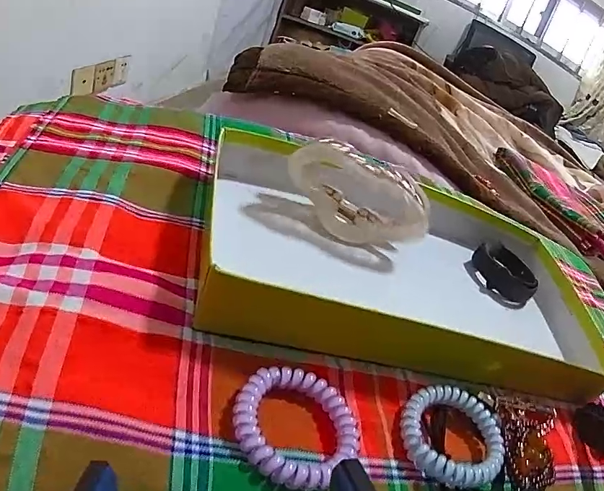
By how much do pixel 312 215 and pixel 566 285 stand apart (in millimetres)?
212

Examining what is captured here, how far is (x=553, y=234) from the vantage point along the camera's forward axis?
1.974ft

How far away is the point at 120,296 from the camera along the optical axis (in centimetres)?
17.4

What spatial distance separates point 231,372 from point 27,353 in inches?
3.14

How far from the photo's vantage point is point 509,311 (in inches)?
11.49

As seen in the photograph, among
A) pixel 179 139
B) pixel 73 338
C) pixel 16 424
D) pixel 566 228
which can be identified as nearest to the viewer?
pixel 16 424

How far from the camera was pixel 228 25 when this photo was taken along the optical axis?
1.708 meters

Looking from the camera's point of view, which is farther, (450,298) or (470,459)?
(450,298)

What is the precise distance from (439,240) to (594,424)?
17.2cm

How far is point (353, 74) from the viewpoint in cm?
58.2

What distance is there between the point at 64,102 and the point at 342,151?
0.739 ft

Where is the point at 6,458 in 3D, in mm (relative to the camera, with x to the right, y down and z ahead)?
(-91, 62, 103)

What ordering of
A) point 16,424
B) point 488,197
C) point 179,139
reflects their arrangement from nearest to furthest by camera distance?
point 16,424, point 179,139, point 488,197

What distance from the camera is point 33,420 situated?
117 millimetres

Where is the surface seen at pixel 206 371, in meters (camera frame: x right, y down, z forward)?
(-0.037, 0.048, 0.164)

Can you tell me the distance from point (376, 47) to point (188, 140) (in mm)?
1541

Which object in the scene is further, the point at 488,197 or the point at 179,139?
the point at 488,197

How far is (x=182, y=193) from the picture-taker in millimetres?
255

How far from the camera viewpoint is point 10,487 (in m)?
0.097

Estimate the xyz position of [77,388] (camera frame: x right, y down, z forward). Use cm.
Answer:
(-7.7, 4.7, 13.3)

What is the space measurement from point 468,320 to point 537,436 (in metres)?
0.084

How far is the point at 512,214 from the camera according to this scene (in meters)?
0.557

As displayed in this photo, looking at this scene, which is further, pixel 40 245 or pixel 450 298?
pixel 450 298
